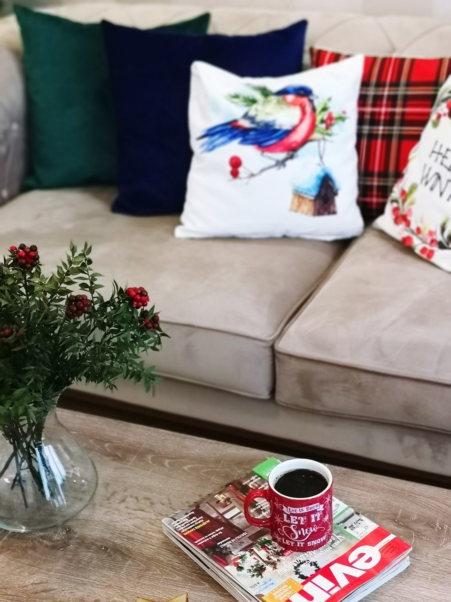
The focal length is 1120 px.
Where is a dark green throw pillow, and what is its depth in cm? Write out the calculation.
Location: (72, 99)
Endpoints: (63, 186), (79, 23)
Apparent size = √((79 - 63)² + (186 - 23)²) = 164 px
Real size ≈ 35.1 cm
Depth = focal length × real size / apparent size = 1120 × 35.1 / 164 = 239.7 cm
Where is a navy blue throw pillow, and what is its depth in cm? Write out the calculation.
Location: (167, 101)
Endpoints: (113, 210), (304, 20)
Apparent size = √((304 - 113)² + (210 - 20)²) = 269 px
Real size ≈ 54.5 cm
Depth = focal length × real size / apparent size = 1120 × 54.5 / 269 = 226.9 cm
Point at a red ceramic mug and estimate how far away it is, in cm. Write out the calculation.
Location: (296, 510)
Endpoints: (279, 464), (310, 549)
Apparent size = √((310 - 279)² + (549 - 464)²) = 90 px
Real size ≈ 12.0 cm
Depth = focal length × real size / apparent size = 1120 × 12.0 / 90 = 149.3 cm
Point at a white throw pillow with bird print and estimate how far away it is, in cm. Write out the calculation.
Location: (273, 154)
Endpoints: (175, 229), (360, 88)
Apparent size = √((360 - 175)² + (229 - 88)²) = 233 px
Real size ≈ 44.6 cm
Depth = focal length × real size / apparent size = 1120 × 44.6 / 233 = 214.4 cm
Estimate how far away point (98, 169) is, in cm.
244.5
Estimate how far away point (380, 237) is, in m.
2.164
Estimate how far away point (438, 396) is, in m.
1.822
